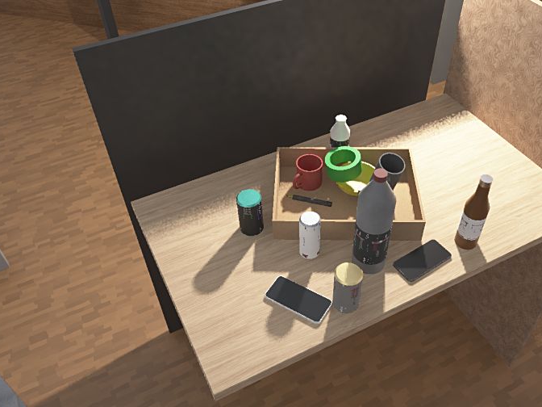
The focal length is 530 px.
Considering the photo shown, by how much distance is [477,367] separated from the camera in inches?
83.21

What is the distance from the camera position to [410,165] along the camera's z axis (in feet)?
5.057

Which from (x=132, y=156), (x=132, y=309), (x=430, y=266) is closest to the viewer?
(x=430, y=266)

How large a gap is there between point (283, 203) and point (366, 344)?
96.2 cm

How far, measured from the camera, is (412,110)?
183.2 centimetres

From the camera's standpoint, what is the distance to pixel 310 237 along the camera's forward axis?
1.332 meters

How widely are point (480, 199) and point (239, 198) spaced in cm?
60.4

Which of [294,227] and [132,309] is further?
[132,309]

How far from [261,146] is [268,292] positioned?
0.653 metres

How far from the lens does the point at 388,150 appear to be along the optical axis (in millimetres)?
1583

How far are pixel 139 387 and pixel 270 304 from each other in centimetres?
108.4

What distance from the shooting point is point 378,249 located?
1285 mm

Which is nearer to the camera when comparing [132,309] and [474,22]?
[474,22]

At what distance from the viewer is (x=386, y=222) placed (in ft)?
4.009

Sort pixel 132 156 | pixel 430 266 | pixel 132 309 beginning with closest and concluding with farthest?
pixel 430 266
pixel 132 156
pixel 132 309

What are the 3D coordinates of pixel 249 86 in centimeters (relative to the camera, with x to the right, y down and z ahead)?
(-6.5, -35.8, 164.1)

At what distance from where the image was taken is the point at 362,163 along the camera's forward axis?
1583 millimetres

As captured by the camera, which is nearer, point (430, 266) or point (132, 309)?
point (430, 266)

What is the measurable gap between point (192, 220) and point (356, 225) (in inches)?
19.18

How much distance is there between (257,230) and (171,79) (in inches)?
19.25

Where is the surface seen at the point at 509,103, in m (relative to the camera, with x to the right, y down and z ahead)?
(0.742, -0.310, 1.632)

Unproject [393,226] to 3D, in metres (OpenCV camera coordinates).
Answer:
(0.323, 0.060, 1.389)

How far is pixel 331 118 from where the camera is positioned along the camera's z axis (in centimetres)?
188.5
